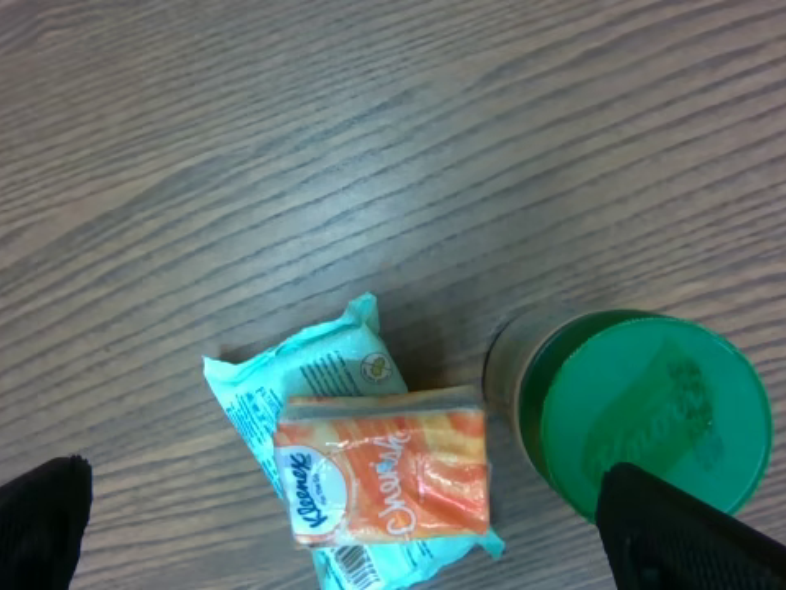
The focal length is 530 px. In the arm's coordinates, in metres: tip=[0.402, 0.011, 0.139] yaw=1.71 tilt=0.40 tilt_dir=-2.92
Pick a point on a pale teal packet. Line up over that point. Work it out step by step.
Pale teal packet: pixel (331, 361)
Where the gripper would land: (358, 374)
Offset right in the picture ~ -0.010 m
Offset up in the picture ~ 0.005 m
Picture right, in the arm's axes = (cos(yaw), sin(yaw)) = (cos(1.71), sin(1.71)) = (-0.139, 0.990)
Picture up, in the arm's axes = (-sin(yaw), cos(yaw)) = (-0.990, -0.139)
Move = offset right * picture right + offset up * picture up = -0.010 * (-0.139, 0.990) + 0.005 * (-0.990, -0.139) = (-0.004, -0.011) m
New position = tip + move = (0.402, 0.011) + (-0.004, -0.011) = (0.398, 0.000) m
Length of the move = sqrt((-0.004)**2 + (-0.011)**2) = 0.012 m
Lined up before the move (within 0.02 m)? 0.012 < 0.02, so yes
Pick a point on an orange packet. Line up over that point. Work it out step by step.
Orange packet: pixel (379, 456)
Where the gripper would land: (358, 374)
Offset right in the picture ~ 0.008 m
Offset up in the picture ~ -0.024 m
Picture right, in the arm's axes = (cos(yaw), sin(yaw)) = (cos(1.71), sin(1.71)) = (-0.139, 0.990)
Picture up, in the arm's axes = (-sin(yaw), cos(yaw)) = (-0.990, -0.139)
Move = offset right * picture right + offset up * picture up = 0.008 * (-0.139, 0.990) + (-0.024) * (-0.990, -0.139) = (0.023, 0.011) m
New position = tip + move = (0.402, 0.011) + (0.023, 0.011) = (0.425, 0.022) m
Length of the move = sqrt(0.023**2 + 0.011**2) = 0.025 m
Lined up before the move (within 0.02 m)? 0.025 >= 0.02, so no
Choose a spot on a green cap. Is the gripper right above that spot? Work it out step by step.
Green cap: pixel (655, 400)
Where the gripper would land: (358, 374)
Offset right in the picture ~ 0.087 m
Offset up in the picture ~ 0.003 m
Picture right, in the arm's axes = (cos(yaw), sin(yaw)) = (cos(1.71), sin(1.71)) = (-0.139, 0.990)
Picture up, in the arm's axes = (-sin(yaw), cos(yaw)) = (-0.990, -0.139)
Move = offset right * picture right + offset up * picture up = 0.087 * (-0.139, 0.990) + 0.003 * (-0.990, -0.139) = (-0.015, 0.086) m
New position = tip + move = (0.402, 0.011) + (-0.015, 0.086) = (0.387, 0.097) m
Length of the move = sqrt((-0.015)**2 + 0.086**2) = 0.087 m
Lined up (within 0.02 m)? 0.087 >= 0.02, so no
